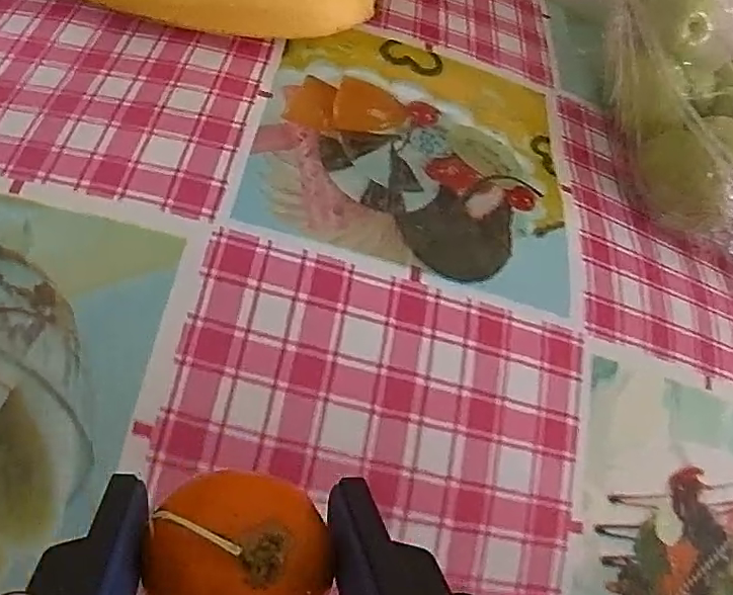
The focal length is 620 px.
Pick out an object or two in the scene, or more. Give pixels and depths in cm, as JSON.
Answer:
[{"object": "checked tablecloth", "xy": [383, 365], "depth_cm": 17.0}]

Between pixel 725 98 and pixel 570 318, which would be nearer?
pixel 570 318

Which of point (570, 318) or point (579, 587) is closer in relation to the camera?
point (579, 587)

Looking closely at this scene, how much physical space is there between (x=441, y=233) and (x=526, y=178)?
0.165 feet

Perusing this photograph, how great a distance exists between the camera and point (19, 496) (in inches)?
4.95

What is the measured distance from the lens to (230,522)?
0.09 m

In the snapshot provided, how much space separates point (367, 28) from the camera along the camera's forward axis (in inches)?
9.42

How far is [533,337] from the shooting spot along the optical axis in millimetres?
189

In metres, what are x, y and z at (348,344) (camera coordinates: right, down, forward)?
(-0.005, 0.013, 0.170)

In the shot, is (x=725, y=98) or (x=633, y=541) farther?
(x=725, y=98)

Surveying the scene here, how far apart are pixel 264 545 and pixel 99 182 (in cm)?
12.4

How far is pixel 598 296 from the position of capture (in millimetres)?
205

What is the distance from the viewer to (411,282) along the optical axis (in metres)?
0.18

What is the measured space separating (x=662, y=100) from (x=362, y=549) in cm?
19.0

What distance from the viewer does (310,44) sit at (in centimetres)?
22.5

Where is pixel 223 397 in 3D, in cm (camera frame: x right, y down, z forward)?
(-3.6, 2.5, 15.3)

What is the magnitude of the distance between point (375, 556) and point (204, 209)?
120 mm

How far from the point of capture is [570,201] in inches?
8.80
